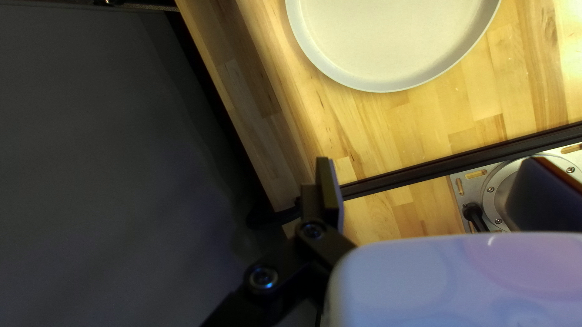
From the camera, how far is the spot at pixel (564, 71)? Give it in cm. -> 39.1
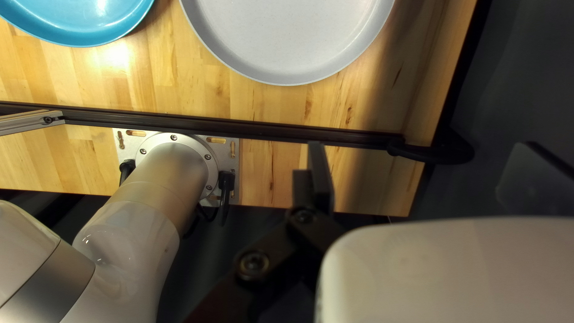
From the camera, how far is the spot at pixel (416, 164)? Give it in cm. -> 48.5
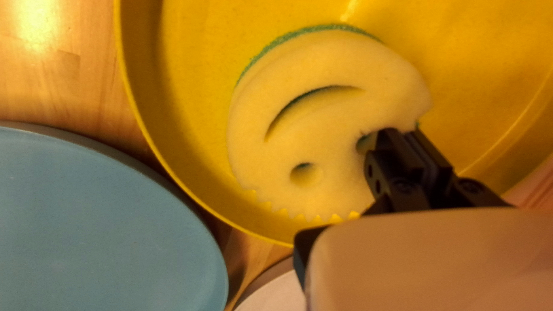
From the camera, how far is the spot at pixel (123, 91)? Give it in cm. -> 16.7
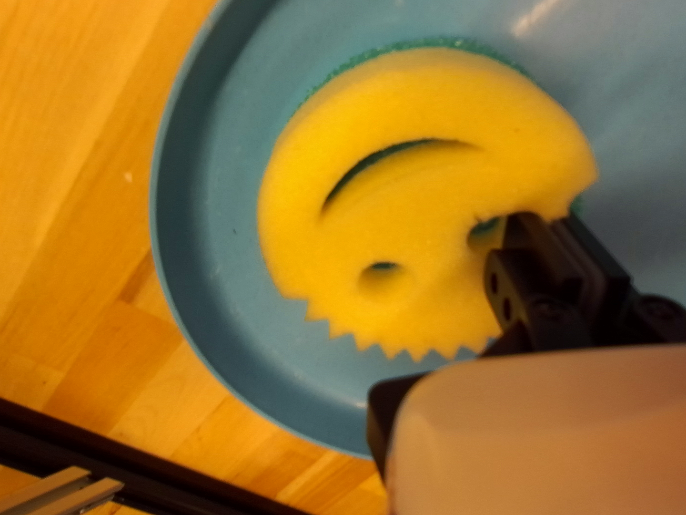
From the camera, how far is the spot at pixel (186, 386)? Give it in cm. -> 25.1
